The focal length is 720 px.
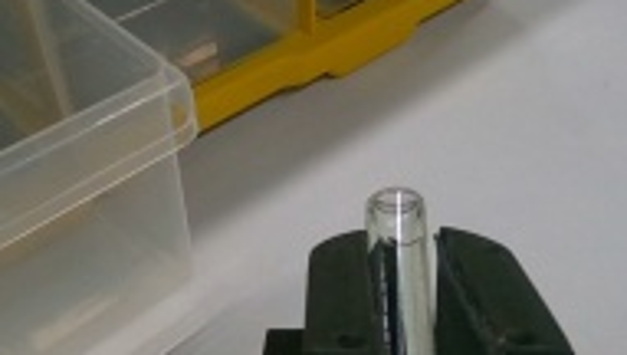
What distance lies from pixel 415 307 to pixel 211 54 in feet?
0.753

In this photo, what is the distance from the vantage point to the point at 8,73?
231 mm

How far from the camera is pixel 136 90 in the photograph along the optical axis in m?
0.168

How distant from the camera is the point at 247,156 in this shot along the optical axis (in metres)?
0.309

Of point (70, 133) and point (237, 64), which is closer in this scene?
point (70, 133)

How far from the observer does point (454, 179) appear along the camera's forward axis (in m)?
0.301

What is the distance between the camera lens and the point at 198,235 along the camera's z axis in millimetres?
275

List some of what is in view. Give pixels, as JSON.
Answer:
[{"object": "small clear glass tube", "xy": [405, 300]}]

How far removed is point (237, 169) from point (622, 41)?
22.0cm

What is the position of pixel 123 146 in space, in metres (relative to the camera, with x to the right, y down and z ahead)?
(-0.043, -0.007, 0.163)

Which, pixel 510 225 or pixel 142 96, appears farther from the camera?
pixel 510 225

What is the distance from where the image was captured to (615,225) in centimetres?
28.3

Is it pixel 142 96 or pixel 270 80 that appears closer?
pixel 142 96

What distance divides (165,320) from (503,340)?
0.188m

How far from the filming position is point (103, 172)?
0.161 meters

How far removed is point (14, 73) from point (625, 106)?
0.869ft

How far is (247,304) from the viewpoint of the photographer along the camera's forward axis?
0.825 ft

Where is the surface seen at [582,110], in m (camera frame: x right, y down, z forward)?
(0.127, -0.031, 0.337)
